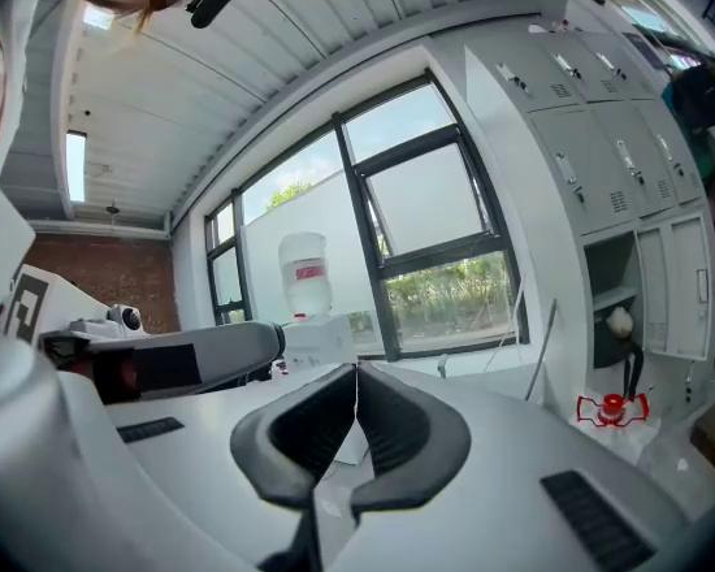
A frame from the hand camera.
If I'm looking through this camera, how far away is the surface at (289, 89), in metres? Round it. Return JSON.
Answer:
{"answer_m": 1.22}
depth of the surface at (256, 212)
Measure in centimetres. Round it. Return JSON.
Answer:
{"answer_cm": 216}
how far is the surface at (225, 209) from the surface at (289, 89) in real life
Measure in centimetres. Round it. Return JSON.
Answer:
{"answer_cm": 197}
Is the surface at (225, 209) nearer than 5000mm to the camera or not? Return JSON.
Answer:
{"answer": true}
